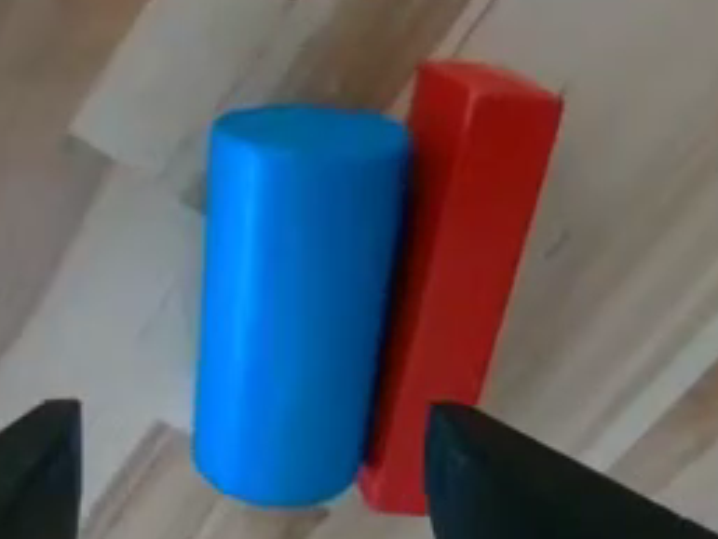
the depth at the spot at pixel (266, 1)? I need it in centimeters.
14.8 centimeters.
Relative to the spot at pixel (616, 495), how far back does the spot at pixel (711, 316) sit? I need it in centimeters.
Around 10.8 centimeters, I think.
please estimate depth for the spot at pixel (537, 498)
I need it in centimeters.
8.4 centimeters.
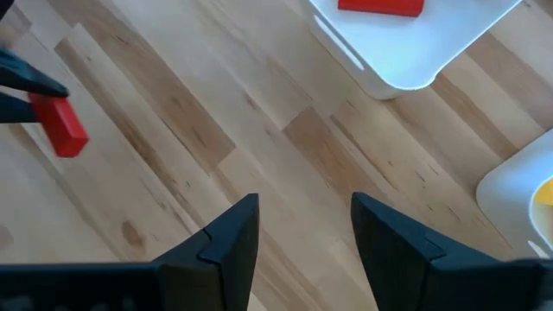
the depth at the spot at pixel (456, 148)? I need it in centimeters.
26.3 centimeters.
Relative to the spot at pixel (421, 259), how far back does the spot at pixel (88, 57) sit? I need it in centimeters.
Around 25.1 centimeters, I think.
please estimate depth for the spot at pixel (322, 211)
I need it in centimeters.
27.8 centimeters.
